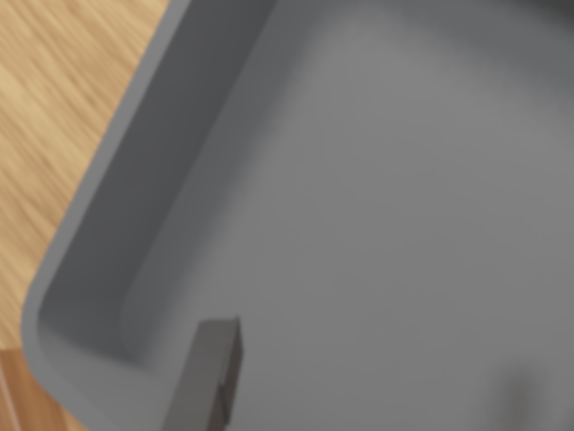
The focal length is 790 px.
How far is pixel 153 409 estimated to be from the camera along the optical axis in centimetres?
21.2

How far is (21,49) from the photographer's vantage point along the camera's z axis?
10.84 inches

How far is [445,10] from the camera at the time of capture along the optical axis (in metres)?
0.196

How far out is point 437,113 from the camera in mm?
194

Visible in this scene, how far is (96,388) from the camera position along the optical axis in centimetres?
20.8

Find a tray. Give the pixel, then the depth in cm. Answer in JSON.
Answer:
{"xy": [448, 207], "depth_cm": 19.0}

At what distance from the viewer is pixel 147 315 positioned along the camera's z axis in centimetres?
23.3

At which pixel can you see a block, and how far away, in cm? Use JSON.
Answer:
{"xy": [8, 426], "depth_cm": 23.5}

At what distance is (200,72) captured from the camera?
21.3cm

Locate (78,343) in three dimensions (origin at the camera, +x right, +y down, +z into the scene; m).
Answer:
(-0.056, 0.035, 0.222)

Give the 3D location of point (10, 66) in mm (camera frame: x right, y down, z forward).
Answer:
(-92, -50, 277)

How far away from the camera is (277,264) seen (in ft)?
0.699
